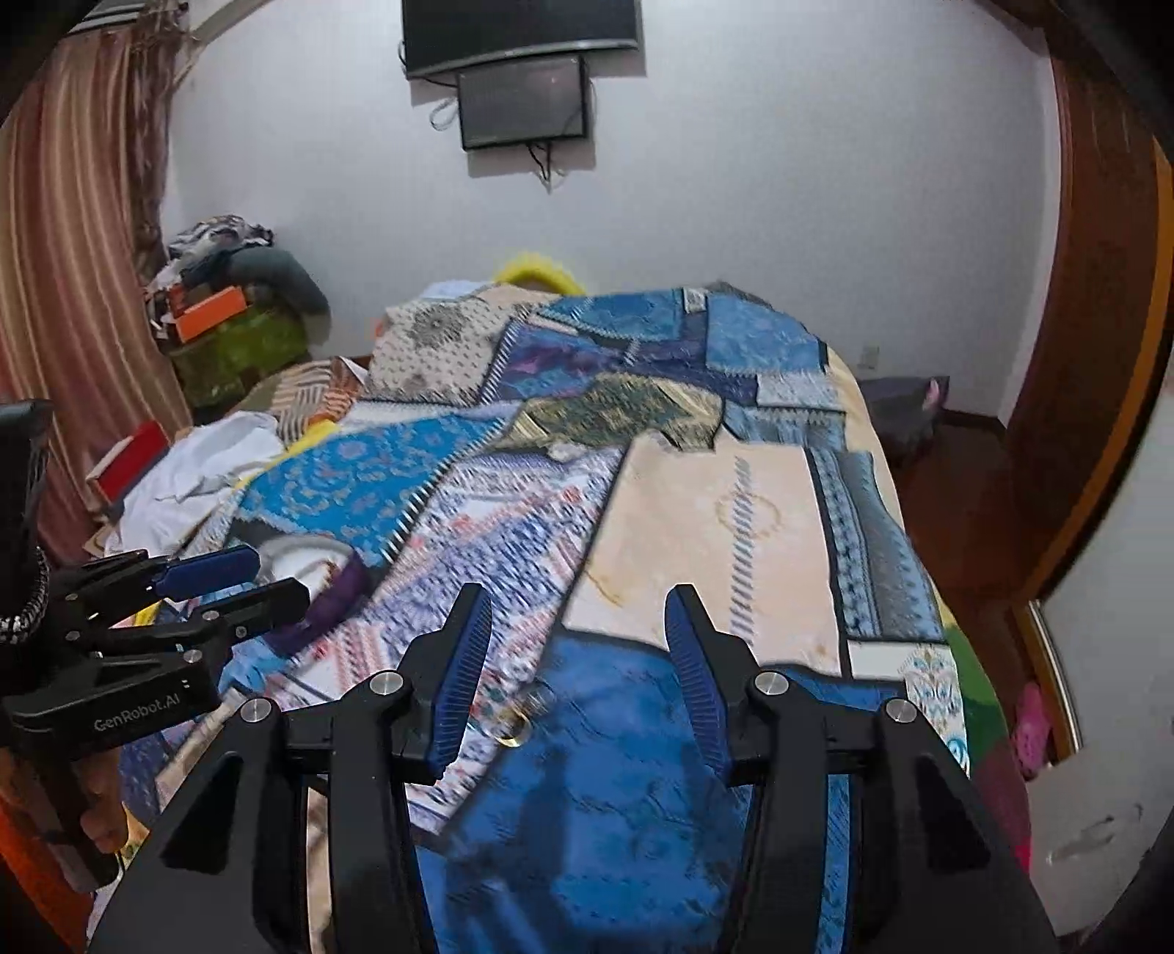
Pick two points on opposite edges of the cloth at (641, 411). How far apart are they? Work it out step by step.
Real size ≈ 23.6 cm
Endpoints: (520, 411), (721, 411)
Apparent size = 721 - 520 = 201 px
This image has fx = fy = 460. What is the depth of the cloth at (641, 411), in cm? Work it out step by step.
Depth = focal length · real size / apparent size = 460 · 23.6 / 201 = 54.0 cm
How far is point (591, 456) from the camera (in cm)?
36.9
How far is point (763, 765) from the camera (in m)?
0.06
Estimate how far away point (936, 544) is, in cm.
104.4
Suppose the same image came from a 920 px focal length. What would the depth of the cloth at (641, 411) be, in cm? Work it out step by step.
Depth = focal length · real size / apparent size = 920 · 23.6 / 201 = 108.0 cm
